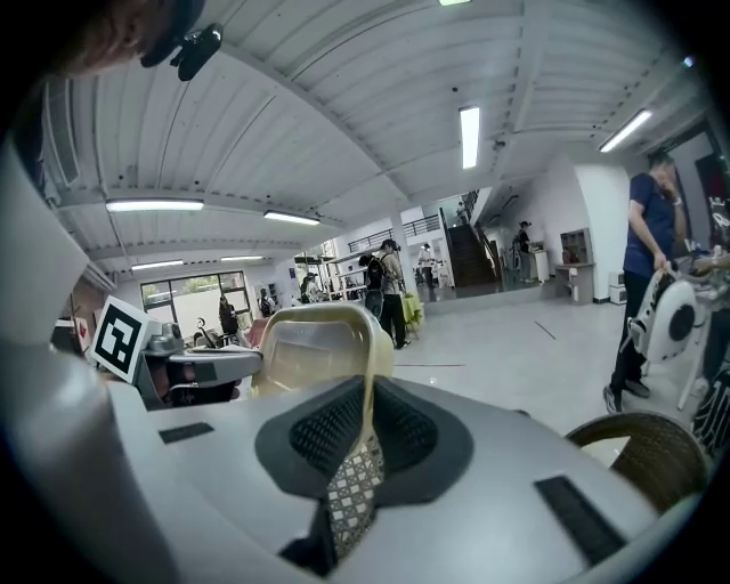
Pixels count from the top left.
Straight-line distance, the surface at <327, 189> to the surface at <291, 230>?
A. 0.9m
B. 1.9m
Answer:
B. 1.9m
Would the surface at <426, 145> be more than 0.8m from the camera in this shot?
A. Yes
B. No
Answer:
A. Yes
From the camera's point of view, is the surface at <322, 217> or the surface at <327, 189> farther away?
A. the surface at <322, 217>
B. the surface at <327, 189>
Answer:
A. the surface at <322, 217>
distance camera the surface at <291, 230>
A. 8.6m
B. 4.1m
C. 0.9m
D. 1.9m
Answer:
B. 4.1m
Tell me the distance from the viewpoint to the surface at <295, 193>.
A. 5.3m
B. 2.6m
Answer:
B. 2.6m
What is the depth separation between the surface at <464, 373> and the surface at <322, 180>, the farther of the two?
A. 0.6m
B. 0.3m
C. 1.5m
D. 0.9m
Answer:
D. 0.9m
